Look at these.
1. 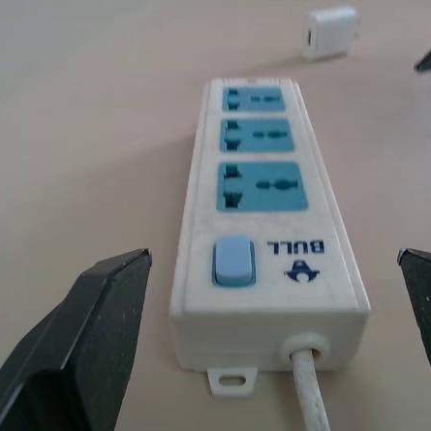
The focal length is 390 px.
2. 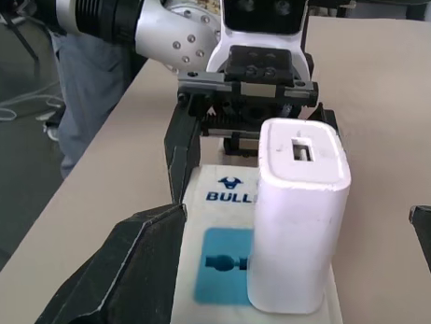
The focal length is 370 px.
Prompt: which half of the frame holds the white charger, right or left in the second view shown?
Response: right

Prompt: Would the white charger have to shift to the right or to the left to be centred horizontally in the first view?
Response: left

